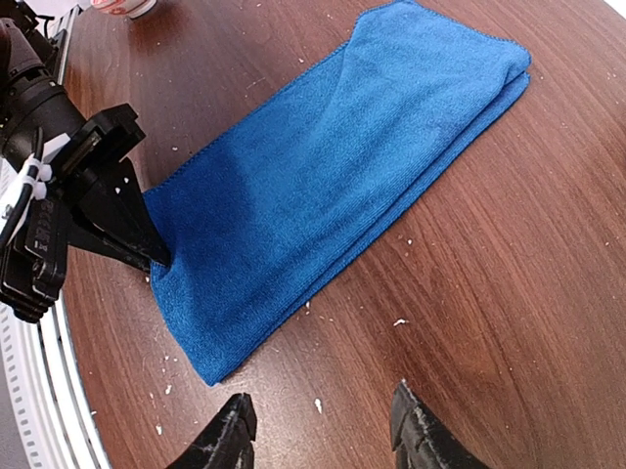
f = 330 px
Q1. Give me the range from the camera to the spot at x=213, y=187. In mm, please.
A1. I'd estimate 227 millimetres.

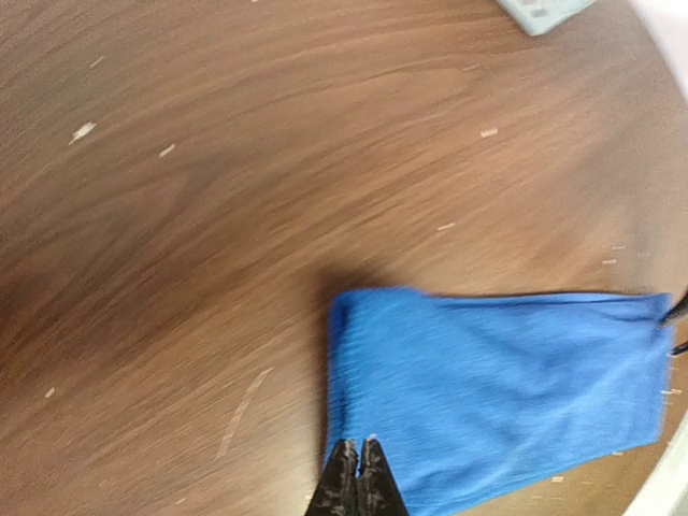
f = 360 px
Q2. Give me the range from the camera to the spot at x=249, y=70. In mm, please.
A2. I'd estimate 181 millimetres.

